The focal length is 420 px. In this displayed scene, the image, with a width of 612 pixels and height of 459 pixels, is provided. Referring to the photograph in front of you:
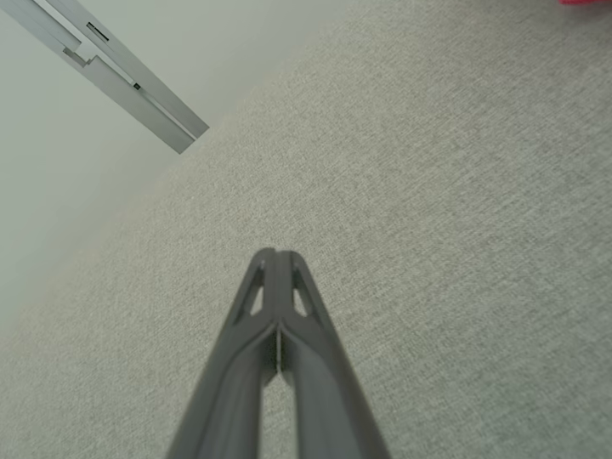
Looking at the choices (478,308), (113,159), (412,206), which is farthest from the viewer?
(113,159)

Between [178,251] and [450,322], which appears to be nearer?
[450,322]

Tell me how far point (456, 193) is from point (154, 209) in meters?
0.28

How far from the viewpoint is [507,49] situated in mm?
211

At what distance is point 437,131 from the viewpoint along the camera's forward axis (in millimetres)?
208

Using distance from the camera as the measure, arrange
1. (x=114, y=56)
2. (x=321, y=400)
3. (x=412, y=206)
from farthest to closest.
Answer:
1. (x=114, y=56)
2. (x=412, y=206)
3. (x=321, y=400)

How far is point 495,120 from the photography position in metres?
0.19

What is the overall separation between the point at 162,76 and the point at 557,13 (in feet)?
1.95

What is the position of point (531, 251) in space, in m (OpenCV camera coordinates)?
(0.078, 0.008, 0.155)

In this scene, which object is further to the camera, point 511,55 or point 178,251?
point 178,251

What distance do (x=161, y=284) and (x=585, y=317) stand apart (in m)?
0.24

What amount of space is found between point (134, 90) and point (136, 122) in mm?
56

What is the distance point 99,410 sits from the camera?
25.1cm

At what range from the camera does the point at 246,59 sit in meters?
0.68

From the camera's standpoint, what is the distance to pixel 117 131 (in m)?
0.69

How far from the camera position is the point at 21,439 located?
0.29m

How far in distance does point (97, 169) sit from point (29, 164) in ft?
0.37

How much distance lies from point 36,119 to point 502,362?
0.75 meters

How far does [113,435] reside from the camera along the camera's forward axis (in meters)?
0.23

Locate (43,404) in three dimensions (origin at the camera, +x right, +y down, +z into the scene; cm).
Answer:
(-20.1, 13.5, 30.0)

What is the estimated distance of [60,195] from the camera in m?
0.73

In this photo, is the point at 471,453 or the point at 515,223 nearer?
the point at 471,453

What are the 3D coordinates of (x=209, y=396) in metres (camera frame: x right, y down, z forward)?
(-0.015, 0.026, 0.065)
